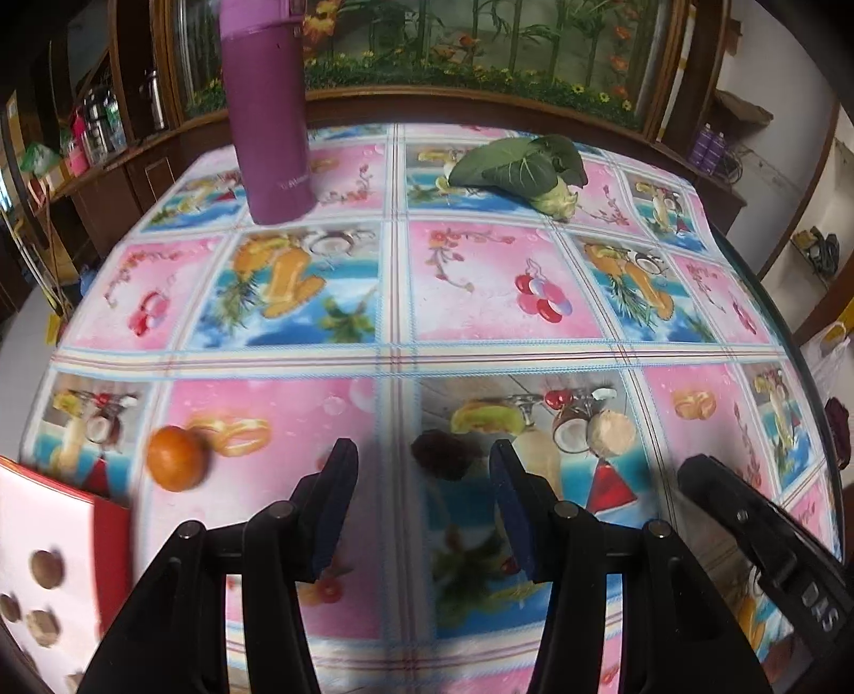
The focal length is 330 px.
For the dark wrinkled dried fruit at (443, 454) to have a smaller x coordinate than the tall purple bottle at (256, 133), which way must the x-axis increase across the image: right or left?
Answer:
left
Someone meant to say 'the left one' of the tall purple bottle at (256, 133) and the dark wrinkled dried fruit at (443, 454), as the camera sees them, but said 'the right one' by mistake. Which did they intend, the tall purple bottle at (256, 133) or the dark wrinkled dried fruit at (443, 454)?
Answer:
the tall purple bottle
